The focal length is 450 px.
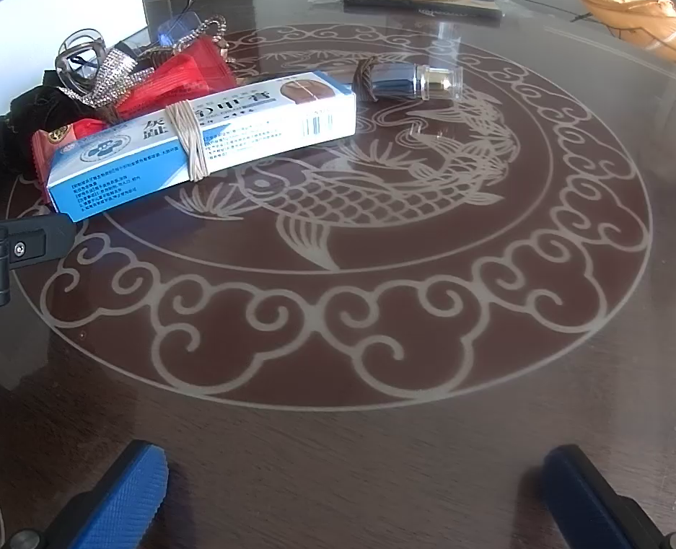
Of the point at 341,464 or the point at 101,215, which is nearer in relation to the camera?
the point at 341,464

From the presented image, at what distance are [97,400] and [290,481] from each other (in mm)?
68

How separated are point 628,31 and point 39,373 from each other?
1982 millimetres

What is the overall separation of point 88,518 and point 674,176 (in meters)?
0.31

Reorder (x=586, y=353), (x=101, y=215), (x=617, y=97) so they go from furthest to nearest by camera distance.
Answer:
1. (x=617, y=97)
2. (x=101, y=215)
3. (x=586, y=353)

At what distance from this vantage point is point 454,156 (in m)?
0.20

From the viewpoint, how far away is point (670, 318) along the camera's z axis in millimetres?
139

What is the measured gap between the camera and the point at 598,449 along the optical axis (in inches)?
4.28

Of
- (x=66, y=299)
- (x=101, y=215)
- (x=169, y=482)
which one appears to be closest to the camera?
(x=169, y=482)

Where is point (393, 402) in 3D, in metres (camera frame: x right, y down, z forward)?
(0.016, 0.036, 0.123)

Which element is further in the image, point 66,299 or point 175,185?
point 175,185

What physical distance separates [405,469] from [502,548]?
3.5cm

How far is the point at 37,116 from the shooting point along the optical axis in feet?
0.63

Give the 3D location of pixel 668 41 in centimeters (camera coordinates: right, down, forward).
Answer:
(124.3, -94.3, 118.2)

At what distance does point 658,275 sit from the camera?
154 mm

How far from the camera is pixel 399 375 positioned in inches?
5.06

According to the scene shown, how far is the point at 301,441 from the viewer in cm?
11.6

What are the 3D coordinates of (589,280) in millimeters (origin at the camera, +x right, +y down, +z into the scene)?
(96, 1, 152)

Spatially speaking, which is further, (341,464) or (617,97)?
(617,97)

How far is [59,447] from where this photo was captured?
0.11 meters

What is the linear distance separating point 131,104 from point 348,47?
17.1 cm

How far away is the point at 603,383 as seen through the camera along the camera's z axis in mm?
123

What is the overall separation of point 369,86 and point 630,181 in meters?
0.15
